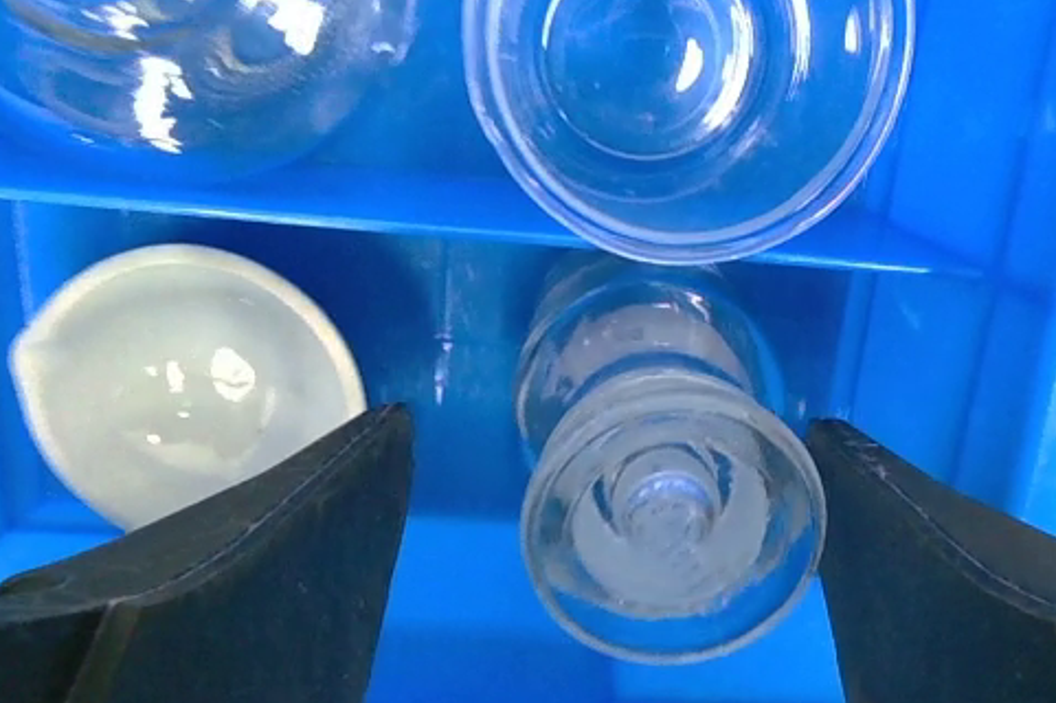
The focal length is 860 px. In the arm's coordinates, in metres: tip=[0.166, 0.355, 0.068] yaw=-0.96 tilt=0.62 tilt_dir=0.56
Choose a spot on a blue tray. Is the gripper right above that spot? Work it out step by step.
Blue tray: pixel (1028, 42)
Where the gripper would land: (604, 443)
Error right in the picture ≈ 0.064 m
Error up in the picture ≈ 0.067 m
Picture right, in the arm's axes = (cos(yaw), sin(yaw)) = (cos(-0.96), sin(-0.96)) = (0.574, -0.819)
Picture up, in the arm's axes = (-sin(yaw), cos(yaw)) = (0.819, 0.574)
Move = error right × picture right + error up × picture up = 0.064 × (0.574, -0.819) + 0.067 × (0.819, 0.574) = (0.092, -0.014) m
Target = tip + move = (0.166, 0.355) + (0.092, -0.014) = (0.258, 0.341) m
Length of the move = √(0.092² + (-0.014)²) = 0.093 m
Lined up (within 0.02 m)? 0.093 ≥ 0.02, so no
